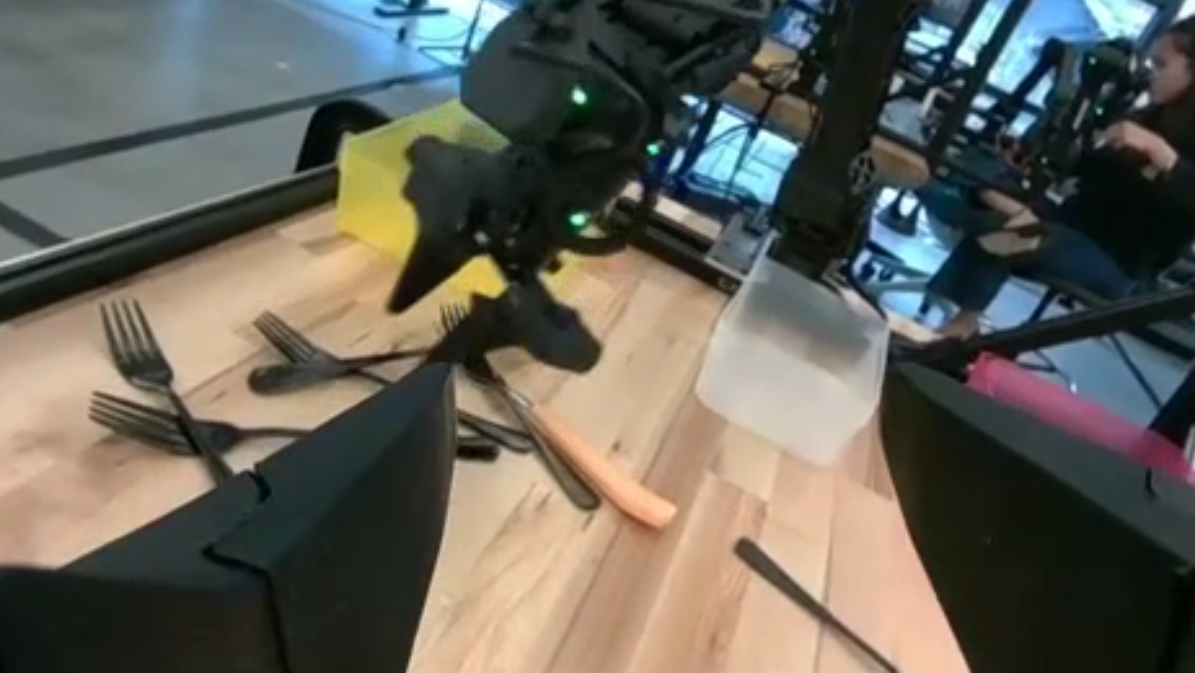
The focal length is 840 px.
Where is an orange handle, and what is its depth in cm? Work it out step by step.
Position in the image: (622, 490)
Endpoints: (537, 424), (668, 524)
Size in the image = √((668 - 537)² + (524 - 424)²) = 165 px
Physical size ≈ 9.8 cm
Distance = focal length × physical size / size in the image = 840 × 9.8 / 165 = 49.9 cm
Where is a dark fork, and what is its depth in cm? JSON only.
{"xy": [133, 348], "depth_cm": 44.0}
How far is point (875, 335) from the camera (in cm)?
71.9
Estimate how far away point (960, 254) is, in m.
2.526
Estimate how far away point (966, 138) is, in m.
2.394
